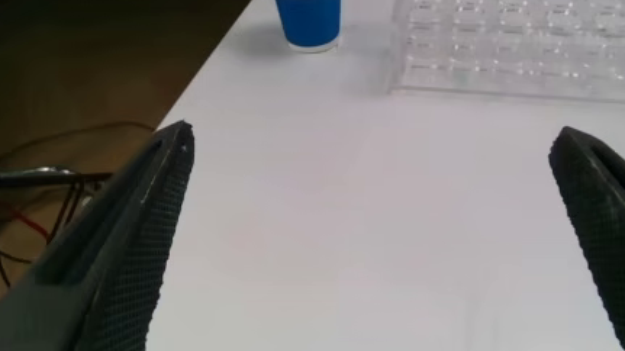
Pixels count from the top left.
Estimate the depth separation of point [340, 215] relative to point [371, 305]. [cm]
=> Around 5.0 centimeters deeper.
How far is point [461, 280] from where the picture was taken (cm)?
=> Maybe 29.5 centimeters.
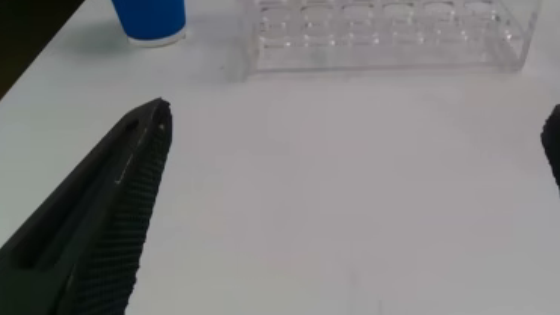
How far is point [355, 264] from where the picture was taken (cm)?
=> Maybe 27.3 centimeters.
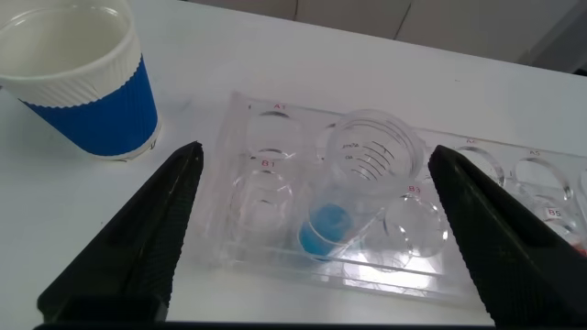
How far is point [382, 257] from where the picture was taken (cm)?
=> Maybe 19.3 centimeters.
